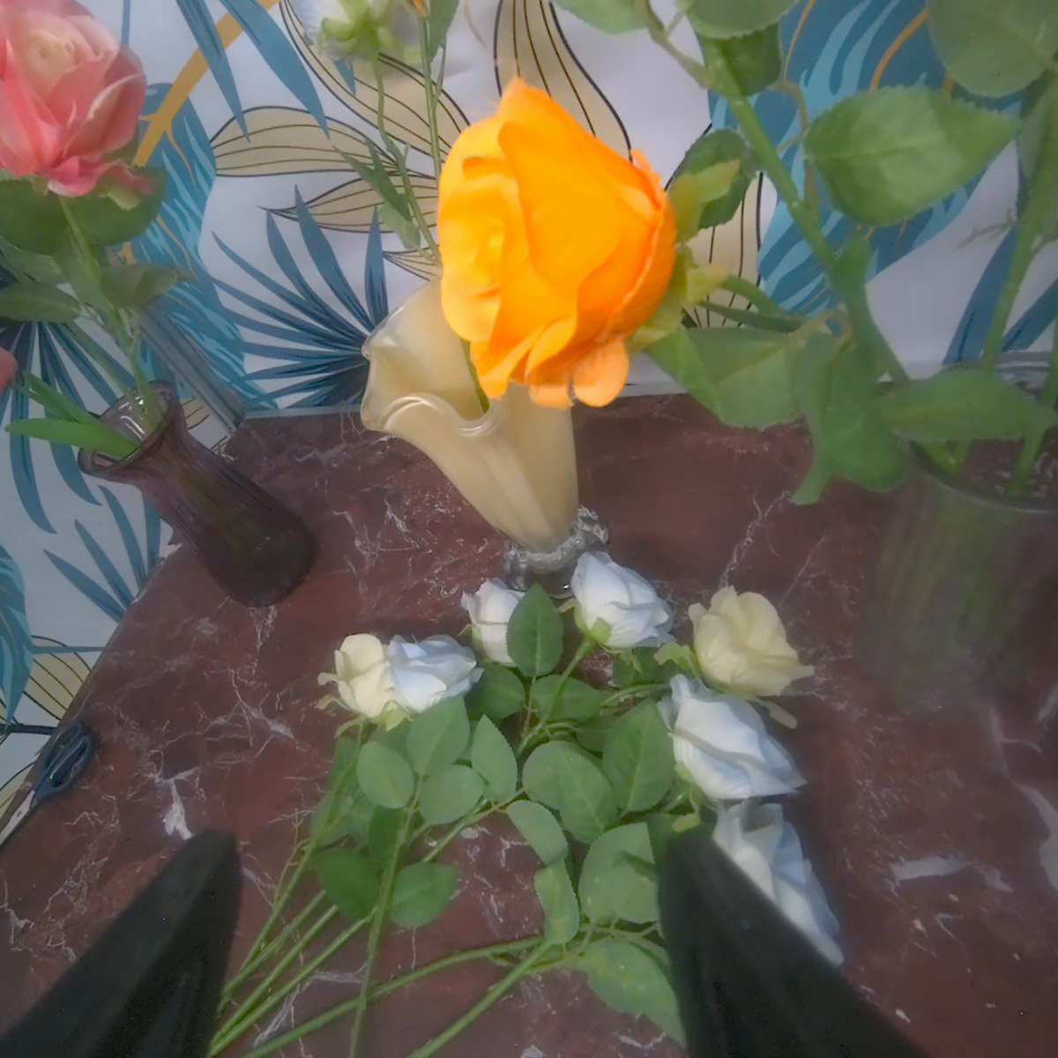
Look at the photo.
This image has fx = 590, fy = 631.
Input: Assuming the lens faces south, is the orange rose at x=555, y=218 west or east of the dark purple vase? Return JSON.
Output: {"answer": "west"}
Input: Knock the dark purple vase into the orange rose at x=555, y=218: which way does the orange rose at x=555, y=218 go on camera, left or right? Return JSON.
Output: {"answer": "right"}
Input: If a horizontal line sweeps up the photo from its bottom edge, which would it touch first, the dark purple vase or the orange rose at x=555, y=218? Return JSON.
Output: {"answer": "the dark purple vase"}
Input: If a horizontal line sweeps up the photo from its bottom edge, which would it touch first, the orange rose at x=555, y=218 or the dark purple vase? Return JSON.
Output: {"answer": "the dark purple vase"}
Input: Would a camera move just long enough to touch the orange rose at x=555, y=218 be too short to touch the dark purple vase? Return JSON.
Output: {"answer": "yes"}
